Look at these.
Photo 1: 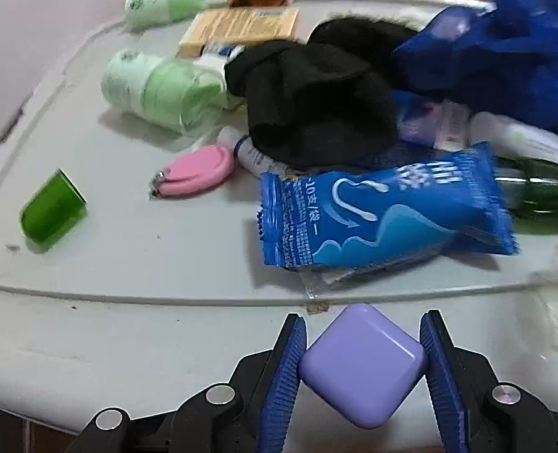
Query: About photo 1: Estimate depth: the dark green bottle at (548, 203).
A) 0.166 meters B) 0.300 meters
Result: A) 0.166 meters
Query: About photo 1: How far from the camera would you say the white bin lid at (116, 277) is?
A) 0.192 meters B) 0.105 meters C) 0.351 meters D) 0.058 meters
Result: A) 0.192 meters
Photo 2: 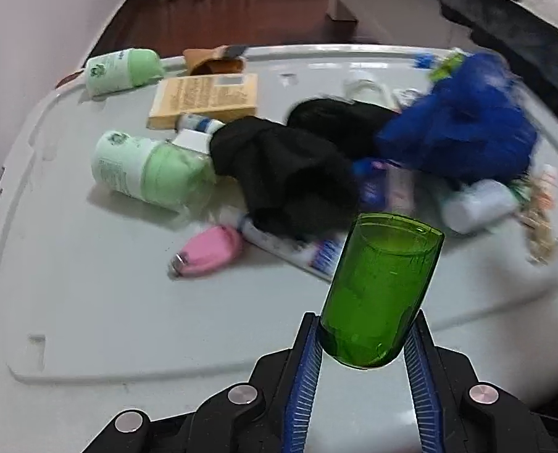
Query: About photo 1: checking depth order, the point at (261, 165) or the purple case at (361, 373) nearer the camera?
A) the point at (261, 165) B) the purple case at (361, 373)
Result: B) the purple case at (361, 373)
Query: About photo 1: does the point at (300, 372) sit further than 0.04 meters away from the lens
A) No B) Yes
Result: B) Yes
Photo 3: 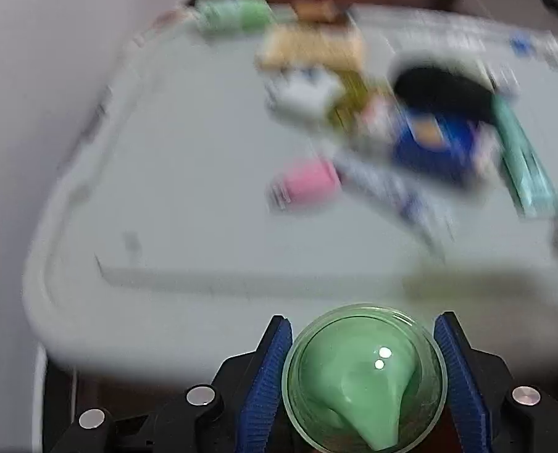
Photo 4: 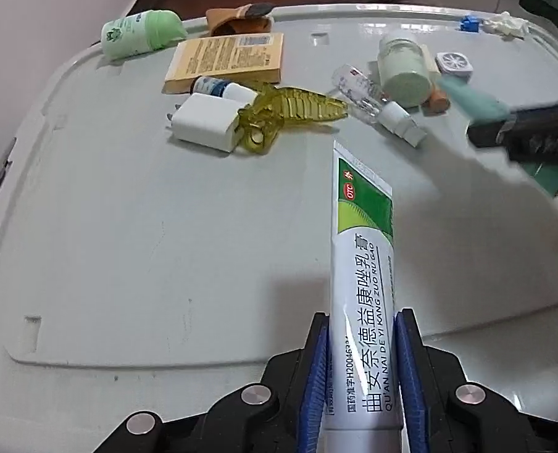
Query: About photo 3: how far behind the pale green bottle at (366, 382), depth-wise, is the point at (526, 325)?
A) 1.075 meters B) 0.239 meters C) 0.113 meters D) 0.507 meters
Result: C) 0.113 meters
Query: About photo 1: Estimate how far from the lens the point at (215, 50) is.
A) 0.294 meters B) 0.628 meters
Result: A) 0.294 meters
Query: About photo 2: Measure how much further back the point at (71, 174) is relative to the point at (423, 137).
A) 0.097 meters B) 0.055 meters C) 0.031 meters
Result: A) 0.097 meters
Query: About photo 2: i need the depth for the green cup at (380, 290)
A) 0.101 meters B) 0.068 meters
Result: A) 0.101 meters
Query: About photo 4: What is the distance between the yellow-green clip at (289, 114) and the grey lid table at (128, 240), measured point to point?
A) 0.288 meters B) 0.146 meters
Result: B) 0.146 meters
